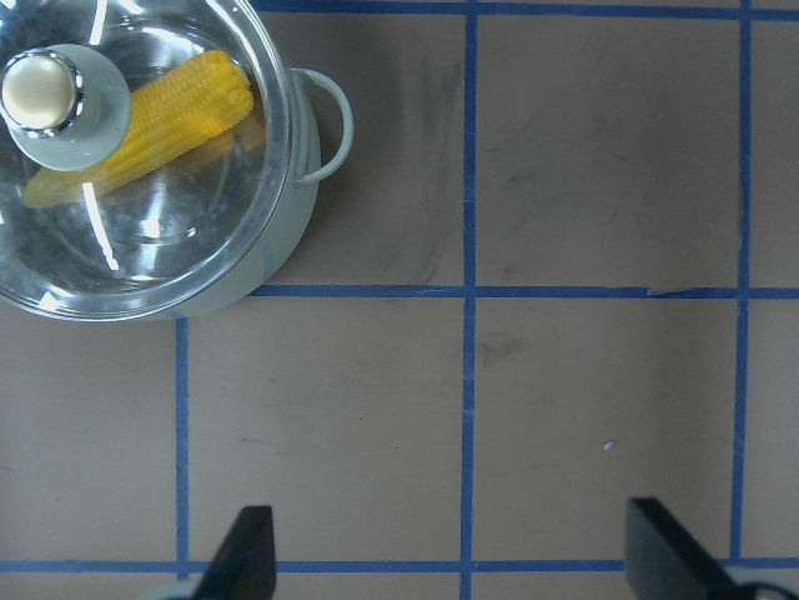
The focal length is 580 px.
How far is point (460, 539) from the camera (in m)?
0.498
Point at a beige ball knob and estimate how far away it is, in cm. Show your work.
Position in the image: (40, 90)
Opposite edges: (39, 56), (39, 129)
Apparent span = 129 - 56 = 73 px
True span ≈ 3.6 cm
Distance from the camera = focal length × true span / apparent span = 580 × 3.6 / 73 = 28.6 cm
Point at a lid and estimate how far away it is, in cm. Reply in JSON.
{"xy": [101, 246], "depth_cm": 38.2}
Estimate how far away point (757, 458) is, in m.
0.501
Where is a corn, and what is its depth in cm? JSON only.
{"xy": [201, 99], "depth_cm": 38.6}
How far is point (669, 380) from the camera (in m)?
0.497
